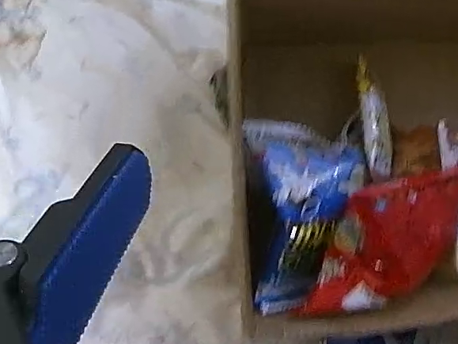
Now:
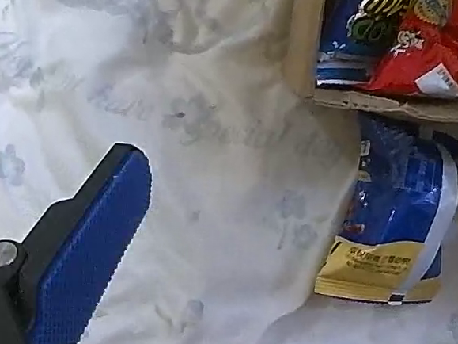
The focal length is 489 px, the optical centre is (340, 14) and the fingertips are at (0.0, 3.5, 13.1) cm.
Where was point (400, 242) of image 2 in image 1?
out of view
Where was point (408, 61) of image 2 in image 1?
[333, 287]
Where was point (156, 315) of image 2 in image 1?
out of view
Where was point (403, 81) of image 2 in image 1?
[332, 303]
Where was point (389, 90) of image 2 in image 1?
[321, 312]
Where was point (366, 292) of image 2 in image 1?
out of view
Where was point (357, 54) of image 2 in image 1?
[292, 283]
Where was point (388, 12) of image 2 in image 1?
[313, 244]
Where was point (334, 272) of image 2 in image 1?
out of view
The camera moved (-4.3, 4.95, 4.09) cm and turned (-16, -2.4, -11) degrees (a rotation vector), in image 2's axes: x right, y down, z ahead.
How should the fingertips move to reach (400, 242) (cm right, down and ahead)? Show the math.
In image 1: out of view, so can't triangulate
Depth ≈ 20.4 cm
Right of the camera ≈ 2.8 cm
Down from the camera ≈ 10.4 cm
From the fingertips = (right, down, depth) - fingertips = (2.8, 10.4, 20.4) - (0.0, 3.5, 13.1) = (2.8, 6.9, 7.3) cm
Would closing now pinch that exact spot? no
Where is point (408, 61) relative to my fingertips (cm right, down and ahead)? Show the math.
In image 1: (333, 287)
Lens distortion: too large to triangulate
Depth ≈ 21.0 cm
Right of the camera = (x - centre x) * depth / focal length = (408 - 340) * 21.0 / 489 = 2.9 cm
Down from the camera = (y - centre y) * depth / focal length = (61 - 14) * 21.0 / 489 = 2.0 cm
From the fingertips = (right, down, depth) - fingertips = (2.9, 2.0, 21.0) - (0.0, 3.5, 13.1) = (2.9, -1.5, 7.9) cm
Would closing now pinch that exact spot? no
